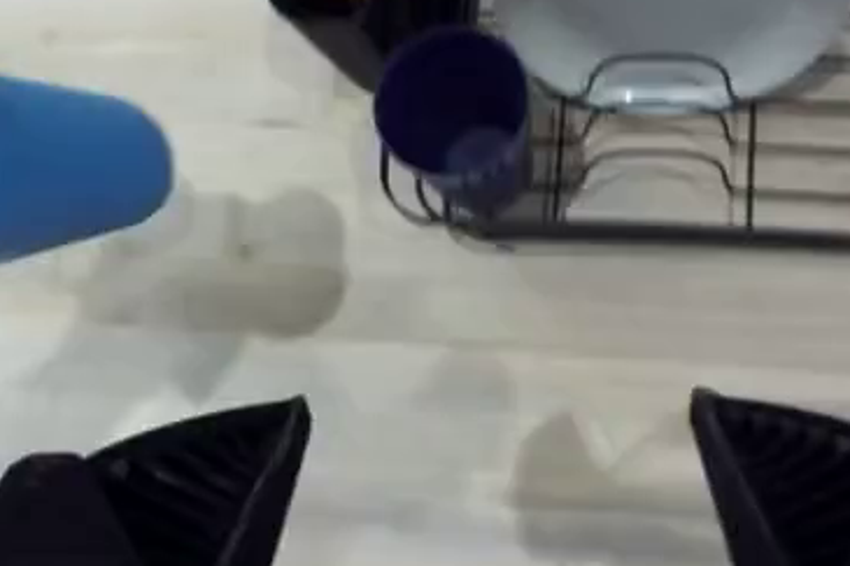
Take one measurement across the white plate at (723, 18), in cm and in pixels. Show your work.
Physical span ≈ 17.7 cm
Endpoints: (497, 18), (846, 18)
Span in pixels = 846 − 497 = 349 px
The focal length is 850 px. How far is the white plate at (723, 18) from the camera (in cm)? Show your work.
Distance = focal length × physical span / span in pixels = 850 × 17.7 / 349 = 43.1 cm
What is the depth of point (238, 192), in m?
0.54
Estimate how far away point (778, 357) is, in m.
0.49
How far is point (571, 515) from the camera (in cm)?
49.1
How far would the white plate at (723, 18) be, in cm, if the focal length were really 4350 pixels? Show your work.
Distance = focal length × physical span / span in pixels = 4350 × 17.7 / 349 = 220.6 cm
